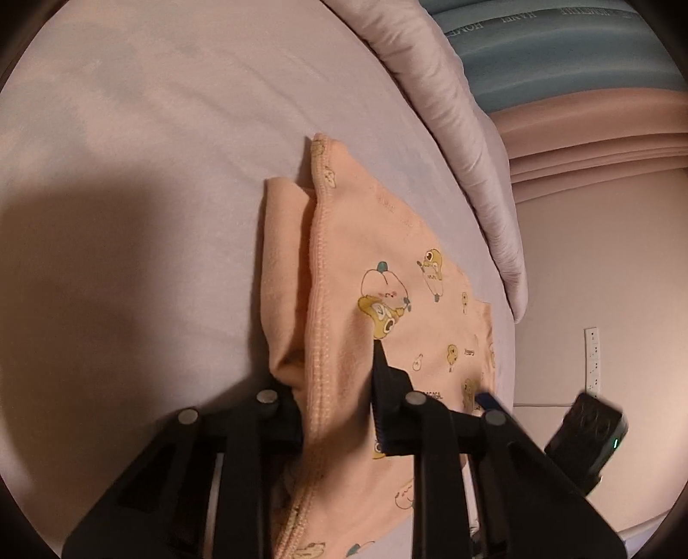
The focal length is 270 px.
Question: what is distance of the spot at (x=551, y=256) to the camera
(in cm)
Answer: Roughly 110.7 cm.

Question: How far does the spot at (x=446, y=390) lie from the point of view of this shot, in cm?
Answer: Around 19.2 cm.

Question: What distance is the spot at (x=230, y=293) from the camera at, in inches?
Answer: Estimated at 3.3 in.

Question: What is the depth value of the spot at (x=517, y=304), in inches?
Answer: 29.5 in or so.

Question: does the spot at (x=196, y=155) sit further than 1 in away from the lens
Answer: yes

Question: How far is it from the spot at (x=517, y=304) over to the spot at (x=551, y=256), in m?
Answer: It comes to 0.676 m.

